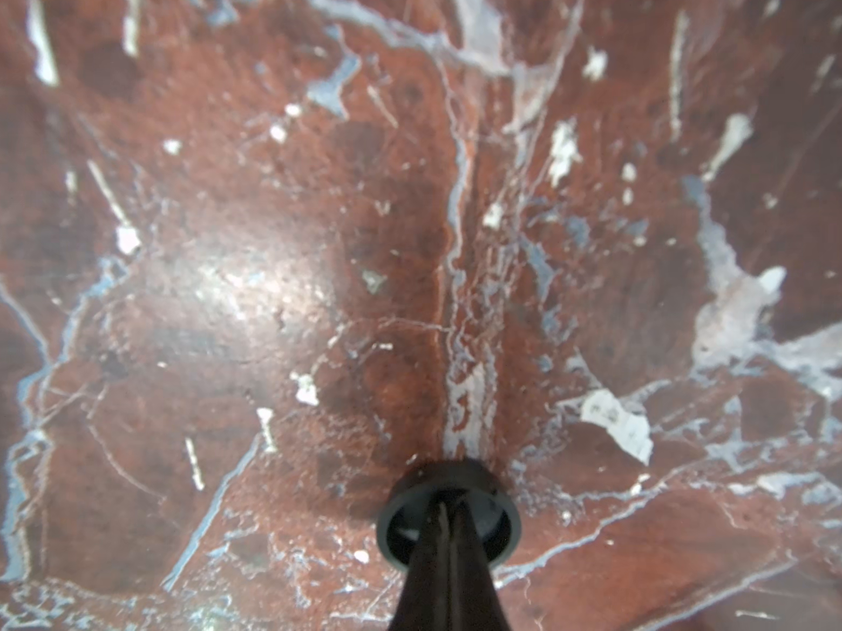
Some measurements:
Vertically, in the gripper's view, how far is the black plug at (x=398, y=509) from the jaws' center line? A rough figure will do.
Up 8 mm.

Is the black plug at (x=398, y=509) to your left, gripper-wise? (Y/N)
Y.

